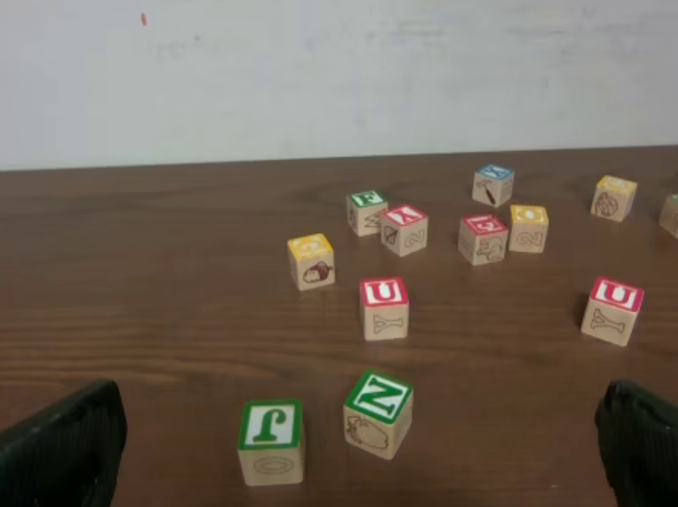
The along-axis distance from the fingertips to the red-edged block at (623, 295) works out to 21 cm.
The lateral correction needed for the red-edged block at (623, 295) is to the right.
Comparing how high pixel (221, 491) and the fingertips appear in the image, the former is lower.
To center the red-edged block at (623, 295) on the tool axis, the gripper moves 18 cm right and 11 cm down.
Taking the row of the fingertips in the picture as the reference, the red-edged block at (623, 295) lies above it.
